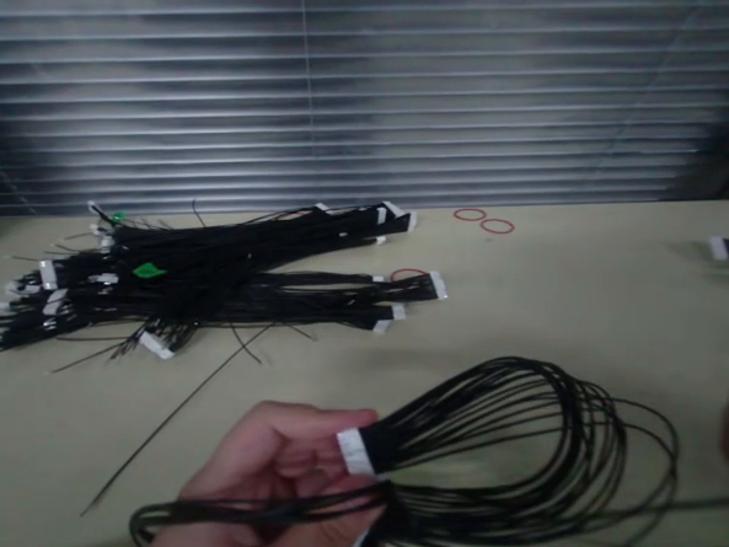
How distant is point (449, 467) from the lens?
0.712ft

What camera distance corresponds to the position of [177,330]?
277 millimetres

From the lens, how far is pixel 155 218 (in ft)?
1.448

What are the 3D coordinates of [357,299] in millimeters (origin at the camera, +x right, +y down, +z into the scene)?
(-8, 28, 319)

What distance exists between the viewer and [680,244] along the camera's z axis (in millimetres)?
436

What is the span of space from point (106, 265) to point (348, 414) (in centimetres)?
30.3

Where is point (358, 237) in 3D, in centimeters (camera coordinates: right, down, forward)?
(-0.8, -5.1, 40.6)

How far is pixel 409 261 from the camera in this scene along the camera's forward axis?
1.267ft

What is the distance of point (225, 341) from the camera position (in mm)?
274

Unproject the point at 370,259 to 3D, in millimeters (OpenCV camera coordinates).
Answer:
(4, -19, 386)

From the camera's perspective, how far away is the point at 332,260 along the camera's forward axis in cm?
37.6

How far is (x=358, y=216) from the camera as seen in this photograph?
15.89 inches

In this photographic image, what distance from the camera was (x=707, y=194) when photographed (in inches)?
21.47
